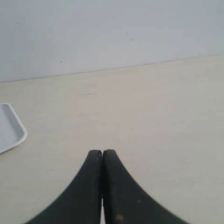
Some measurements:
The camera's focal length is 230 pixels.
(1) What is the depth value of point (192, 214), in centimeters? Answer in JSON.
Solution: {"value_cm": 29.9}
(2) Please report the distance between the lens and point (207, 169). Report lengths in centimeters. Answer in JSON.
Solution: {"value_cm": 35.3}
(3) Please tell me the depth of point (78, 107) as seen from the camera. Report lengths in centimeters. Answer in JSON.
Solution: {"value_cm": 52.8}
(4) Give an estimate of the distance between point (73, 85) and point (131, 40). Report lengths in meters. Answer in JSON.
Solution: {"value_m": 0.205}
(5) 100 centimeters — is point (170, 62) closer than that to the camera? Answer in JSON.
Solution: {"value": true}
